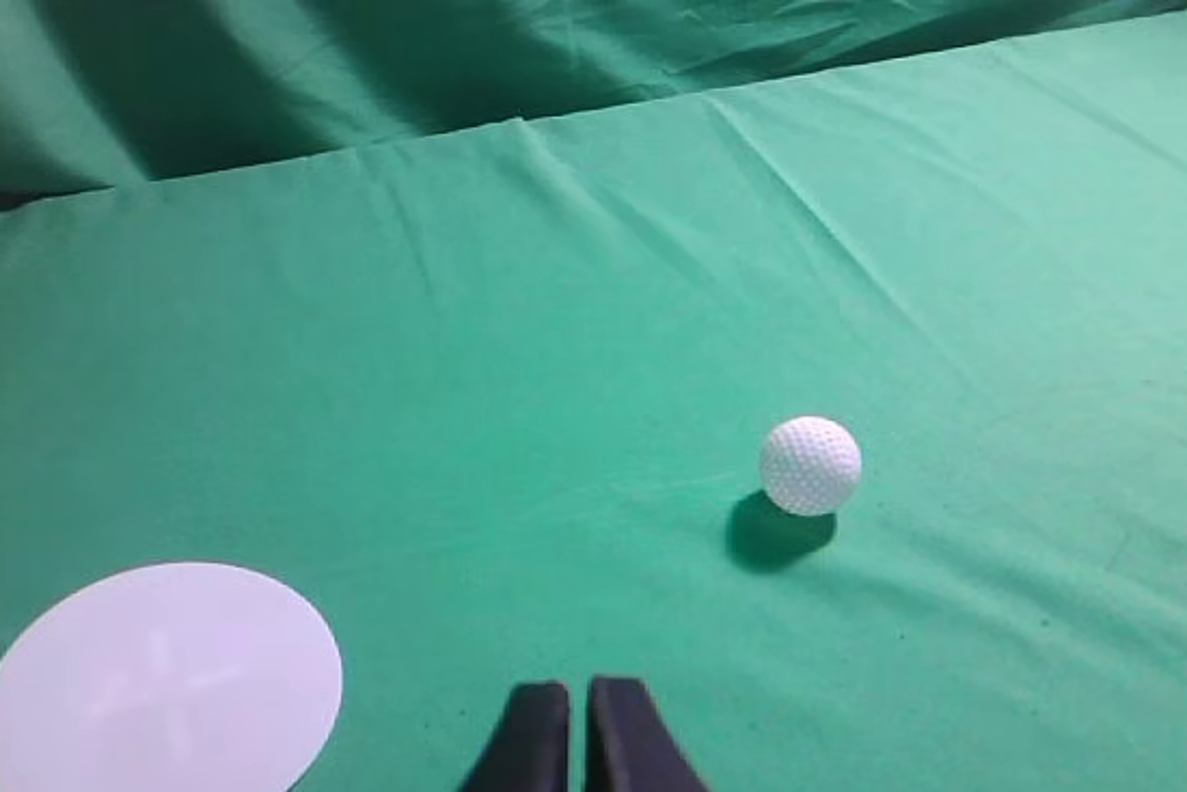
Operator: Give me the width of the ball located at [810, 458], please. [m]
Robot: To fit around the ball located at [810, 458], the fingers should spread 0.038 m.
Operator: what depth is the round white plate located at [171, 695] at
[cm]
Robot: Seen from the camera, the round white plate located at [171, 695] lies at a depth of 37.3 cm.
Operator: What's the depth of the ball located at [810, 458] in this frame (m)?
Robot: Along the camera's viewing axis, the ball located at [810, 458] is 0.408 m out.
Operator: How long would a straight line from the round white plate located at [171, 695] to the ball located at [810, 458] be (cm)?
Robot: The vector from the round white plate located at [171, 695] to the ball located at [810, 458] has a length of 24.9 cm.
